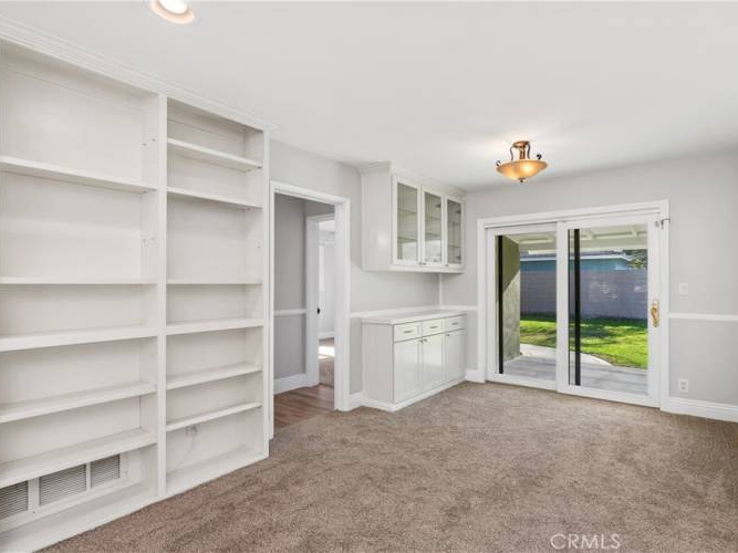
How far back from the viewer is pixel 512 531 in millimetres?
2128

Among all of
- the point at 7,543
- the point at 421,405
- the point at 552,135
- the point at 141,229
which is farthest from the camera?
the point at 421,405

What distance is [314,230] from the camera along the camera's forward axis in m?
5.42

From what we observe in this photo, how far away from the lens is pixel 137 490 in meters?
2.60

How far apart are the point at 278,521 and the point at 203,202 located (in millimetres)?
2079

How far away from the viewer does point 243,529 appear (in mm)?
2241

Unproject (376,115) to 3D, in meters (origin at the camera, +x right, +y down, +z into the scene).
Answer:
(0.06, -1.16, 3.05)

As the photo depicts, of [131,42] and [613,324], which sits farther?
[613,324]

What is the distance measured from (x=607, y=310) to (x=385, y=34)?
3.75 m

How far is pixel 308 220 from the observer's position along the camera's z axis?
5389mm

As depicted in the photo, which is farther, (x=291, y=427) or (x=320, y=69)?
(x=291, y=427)

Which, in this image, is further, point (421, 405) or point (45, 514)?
point (421, 405)

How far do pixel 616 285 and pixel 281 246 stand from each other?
3779 mm

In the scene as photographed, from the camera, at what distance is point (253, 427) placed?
10.5ft

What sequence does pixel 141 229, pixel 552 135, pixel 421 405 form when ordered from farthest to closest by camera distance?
pixel 421 405
pixel 552 135
pixel 141 229

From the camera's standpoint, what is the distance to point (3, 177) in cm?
223

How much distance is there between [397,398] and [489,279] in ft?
6.72

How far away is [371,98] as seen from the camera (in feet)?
9.12

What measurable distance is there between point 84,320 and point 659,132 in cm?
421

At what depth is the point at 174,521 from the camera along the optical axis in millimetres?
2337

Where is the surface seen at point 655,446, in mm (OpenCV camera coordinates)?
(2209, 1307, 3125)

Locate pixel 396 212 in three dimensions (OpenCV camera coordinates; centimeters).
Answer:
(29, -65, 435)

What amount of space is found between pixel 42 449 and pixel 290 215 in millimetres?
3422
